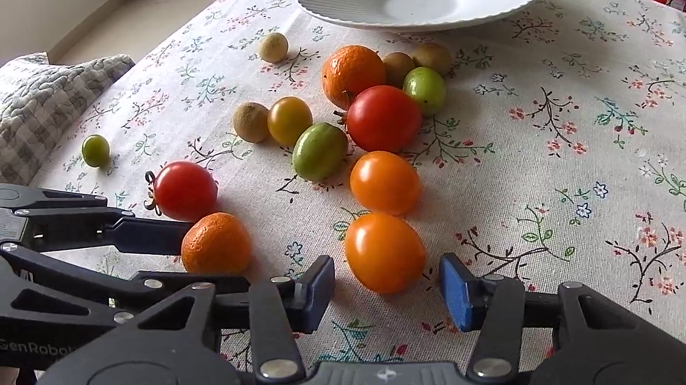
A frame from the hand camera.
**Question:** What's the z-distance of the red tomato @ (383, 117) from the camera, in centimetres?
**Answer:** 18.6 centimetres

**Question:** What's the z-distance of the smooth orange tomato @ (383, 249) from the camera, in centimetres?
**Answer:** 14.3 centimetres

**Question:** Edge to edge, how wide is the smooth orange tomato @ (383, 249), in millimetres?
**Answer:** 36 millimetres

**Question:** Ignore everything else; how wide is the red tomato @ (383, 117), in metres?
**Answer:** 0.038 metres

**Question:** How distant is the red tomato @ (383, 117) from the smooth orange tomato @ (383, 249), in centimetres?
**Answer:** 7.4 centimetres

